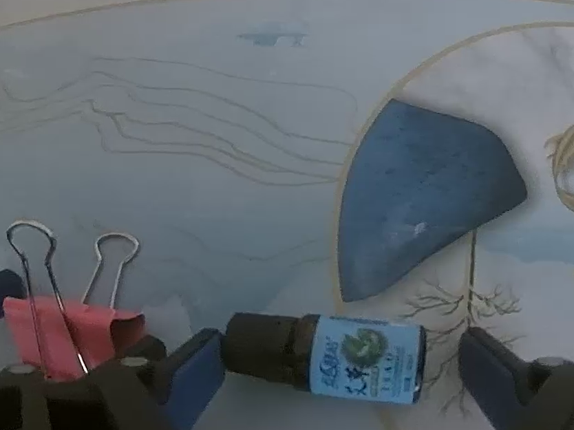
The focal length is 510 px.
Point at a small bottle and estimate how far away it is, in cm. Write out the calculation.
Location: (323, 356)
Edges: (318, 394), (327, 317)
Apparent size = √((327 - 318)² + (394 - 317)²) = 78 px
True size ≈ 2.1 cm
Depth = focal length · true size / apparent size = 510 · 2.1 / 78 = 13.7 cm
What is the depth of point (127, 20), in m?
0.269
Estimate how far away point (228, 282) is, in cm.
18.4
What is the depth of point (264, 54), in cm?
24.1
